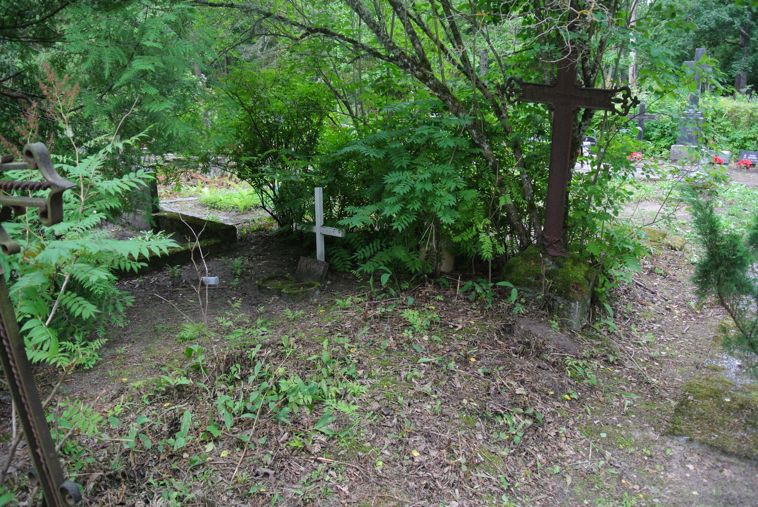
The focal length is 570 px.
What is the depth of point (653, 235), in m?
6.653
